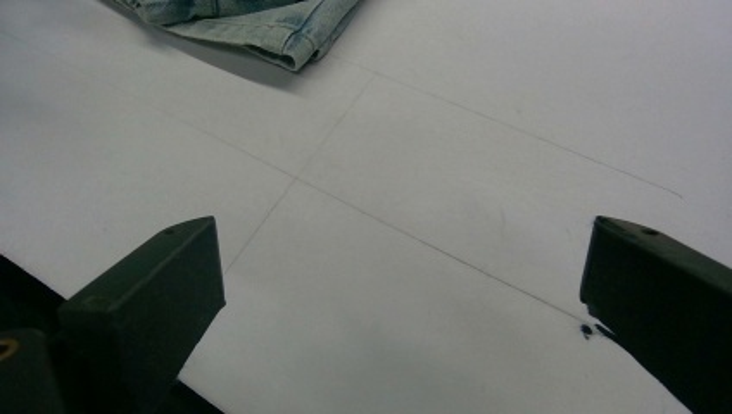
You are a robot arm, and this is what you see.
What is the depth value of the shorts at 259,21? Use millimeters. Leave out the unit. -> 231
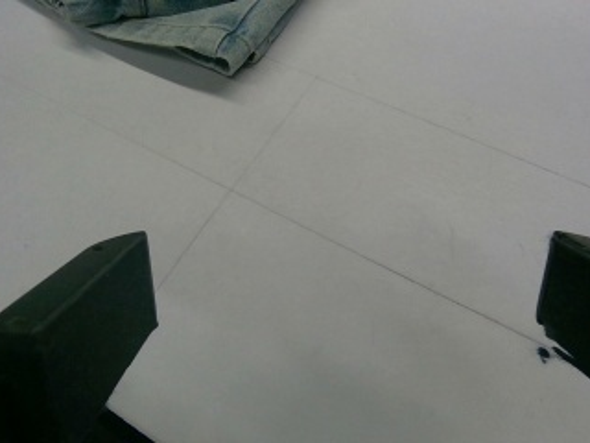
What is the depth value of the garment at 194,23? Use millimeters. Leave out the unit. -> 231
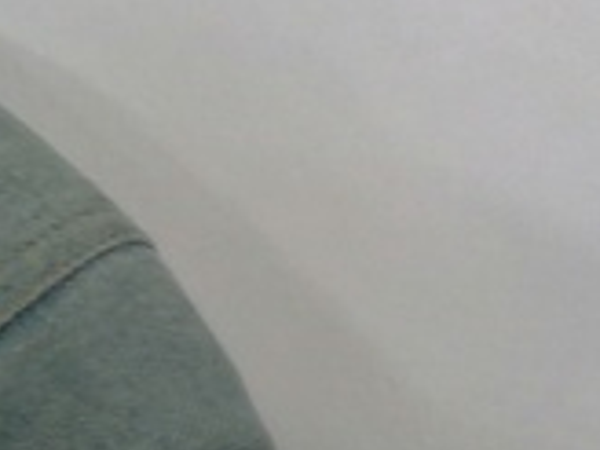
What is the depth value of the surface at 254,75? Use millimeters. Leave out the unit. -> 192
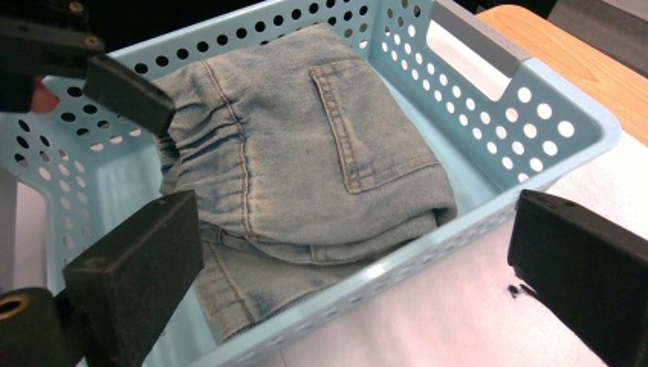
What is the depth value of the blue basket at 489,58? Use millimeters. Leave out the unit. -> 204
